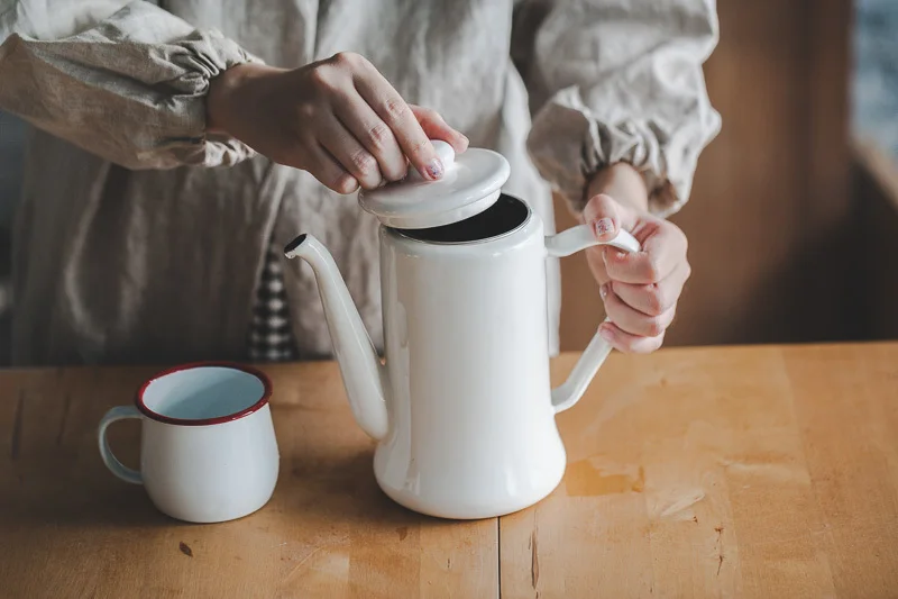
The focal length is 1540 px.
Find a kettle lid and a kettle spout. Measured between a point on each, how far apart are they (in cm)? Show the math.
Kettle lid: at (442, 193), depth ≈ 83.6 cm
Kettle spout: at (347, 338), depth ≈ 90.7 cm
Gap across the image ≈ 9.8 cm
Depth gap = 90.7 - 83.6 = 7.1 cm
Straight-line distance = sqrt(gap across the image^2 + depth gap^2) = sqrt(9.8^2 + 7.1^2) = 12.1 cm
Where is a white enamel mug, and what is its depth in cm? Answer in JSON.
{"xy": [201, 442], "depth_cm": 89.4}
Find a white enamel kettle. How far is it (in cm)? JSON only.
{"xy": [457, 341], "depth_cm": 88.0}
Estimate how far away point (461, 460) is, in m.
0.91
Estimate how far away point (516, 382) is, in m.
0.90
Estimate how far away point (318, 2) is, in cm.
108.3
